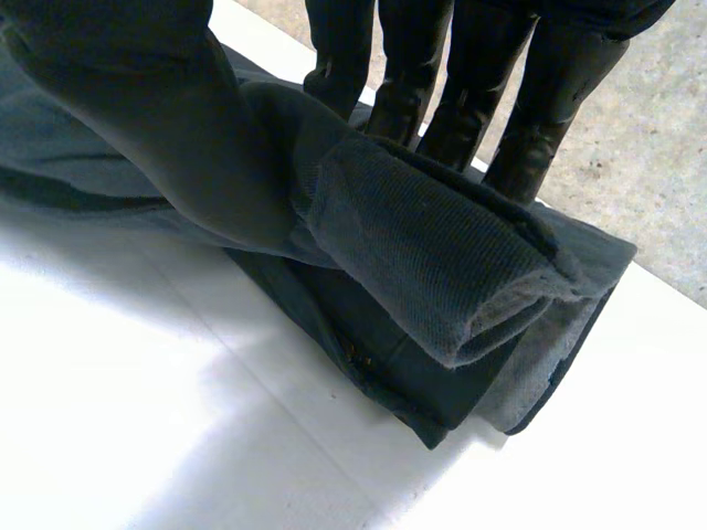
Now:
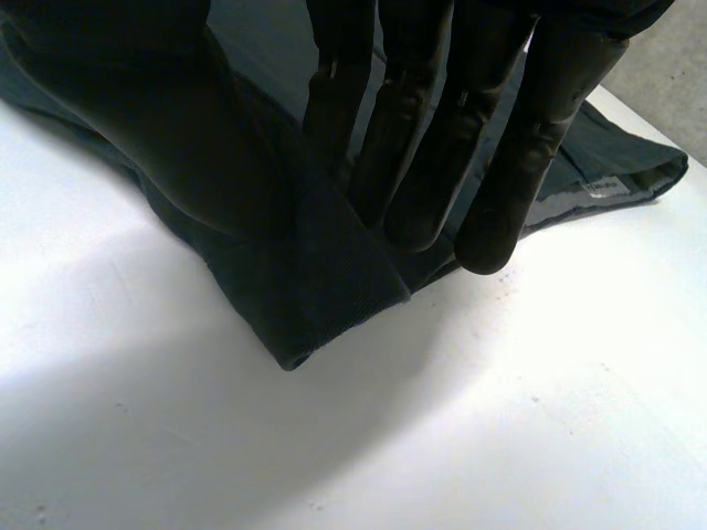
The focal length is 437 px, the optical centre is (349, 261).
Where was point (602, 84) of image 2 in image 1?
hidden
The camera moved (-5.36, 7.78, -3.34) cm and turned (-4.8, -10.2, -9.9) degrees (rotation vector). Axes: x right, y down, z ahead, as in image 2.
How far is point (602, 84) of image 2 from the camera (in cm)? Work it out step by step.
In image 1: hidden, so can't triangulate
Depth by eye ≈ 63.1 cm
